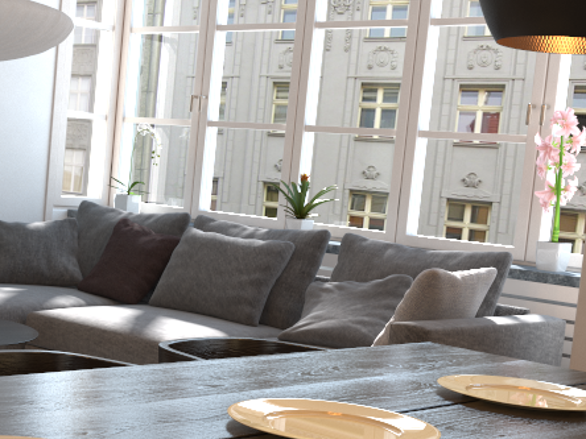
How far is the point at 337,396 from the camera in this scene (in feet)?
7.49

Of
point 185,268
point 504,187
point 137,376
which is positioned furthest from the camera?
point 504,187

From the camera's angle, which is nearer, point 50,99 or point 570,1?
point 570,1

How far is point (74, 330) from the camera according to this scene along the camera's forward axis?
4932 millimetres

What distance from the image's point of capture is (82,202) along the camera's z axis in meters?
6.35

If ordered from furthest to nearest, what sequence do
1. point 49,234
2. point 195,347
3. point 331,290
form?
point 49,234, point 331,290, point 195,347

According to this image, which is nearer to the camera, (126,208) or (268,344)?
(268,344)

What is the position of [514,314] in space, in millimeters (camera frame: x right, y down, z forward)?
(875, 382, 4745)

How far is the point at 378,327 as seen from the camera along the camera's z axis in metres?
4.67

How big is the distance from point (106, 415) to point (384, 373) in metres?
0.91

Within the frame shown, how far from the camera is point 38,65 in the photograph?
6542 millimetres

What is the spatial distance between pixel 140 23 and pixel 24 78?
38.0 meters

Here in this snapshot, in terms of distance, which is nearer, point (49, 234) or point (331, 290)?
point (331, 290)

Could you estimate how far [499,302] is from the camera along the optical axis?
16.6ft

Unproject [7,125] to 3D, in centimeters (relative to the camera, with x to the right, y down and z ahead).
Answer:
(-159, -52, 640)

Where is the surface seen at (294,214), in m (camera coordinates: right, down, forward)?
(0.01, -0.02, 5.90)

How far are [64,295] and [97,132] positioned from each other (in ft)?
128

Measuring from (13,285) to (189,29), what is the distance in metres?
1.86

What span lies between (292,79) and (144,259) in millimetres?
1279

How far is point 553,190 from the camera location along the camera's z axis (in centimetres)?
516

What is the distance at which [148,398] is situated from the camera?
6.75 ft

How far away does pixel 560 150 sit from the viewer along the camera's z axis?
4.94 meters

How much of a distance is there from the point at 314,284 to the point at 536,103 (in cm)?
128
